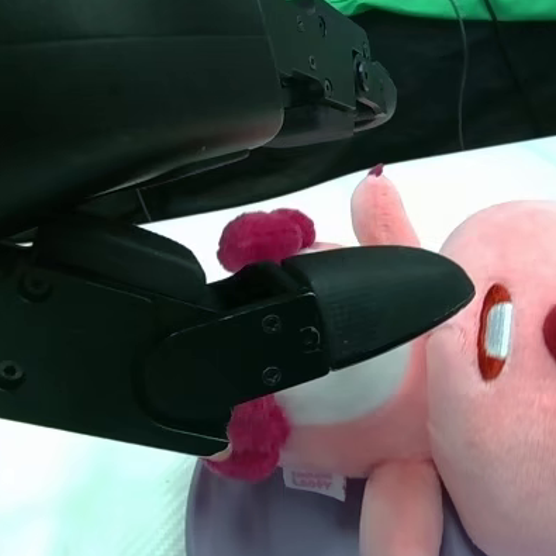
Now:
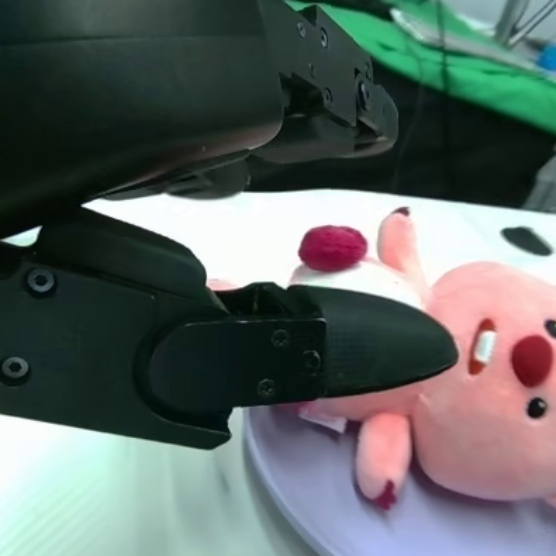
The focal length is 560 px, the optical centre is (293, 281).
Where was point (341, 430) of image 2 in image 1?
[341, 496]
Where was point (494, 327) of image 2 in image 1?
[509, 295]
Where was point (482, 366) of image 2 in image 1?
[499, 364]
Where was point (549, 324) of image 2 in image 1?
out of view
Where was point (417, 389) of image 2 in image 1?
[417, 418]
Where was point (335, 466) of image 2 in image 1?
[345, 552]
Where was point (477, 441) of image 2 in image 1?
[526, 488]
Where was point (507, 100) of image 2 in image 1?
out of view
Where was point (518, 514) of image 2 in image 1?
out of view
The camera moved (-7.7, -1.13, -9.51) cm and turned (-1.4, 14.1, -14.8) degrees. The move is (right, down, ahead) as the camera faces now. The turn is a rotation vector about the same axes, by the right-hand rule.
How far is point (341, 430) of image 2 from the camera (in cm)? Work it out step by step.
In image 1: (341, 496)
Lens distortion: small
With the camera's turn undone = (341, 496) rotated by (1.4, -14.1, 14.8) degrees = (148, 472)
Shift in x = 148 - 341 = -193 px
Pixels from centre = 148 - 293 = -145 px
Depth = (focal length * move right - pixels from centre * move ahead) / shift = (560 * (-7.7) - (-145) * (-9.51)) / (-193) = (-4312 - 1378.95) / (-193) = -5690.95 / (-193) = 29.5 cm
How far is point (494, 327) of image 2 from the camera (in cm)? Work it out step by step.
In image 1: (509, 295)
Lens distortion: small
With the camera's turn undone = (509, 295) rotated by (1.4, -14.1, 14.8) degrees = (355, 315)
Shift in x = 355 - 494 = -139 px
Pixels from centre = 355 - 293 = 62 px
Depth = (focal length * move right - pixels from centre * move ahead) / shift = (560 * (-7.7) - 62 * (-9.51)) / (-139) = (-4312 - (-589.62)) / (-139) = -3722.38 / (-139) = 26.8 cm
